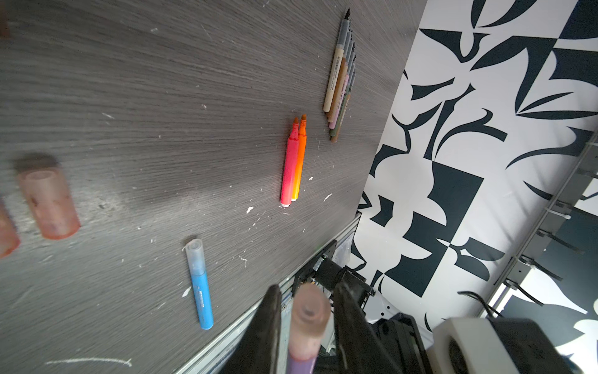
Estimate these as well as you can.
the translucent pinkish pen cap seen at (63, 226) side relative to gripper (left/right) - Left.
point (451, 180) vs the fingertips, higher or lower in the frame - Higher.
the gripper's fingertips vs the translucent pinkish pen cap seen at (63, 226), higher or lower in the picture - Lower.
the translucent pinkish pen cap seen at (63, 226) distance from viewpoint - 12 centimeters.
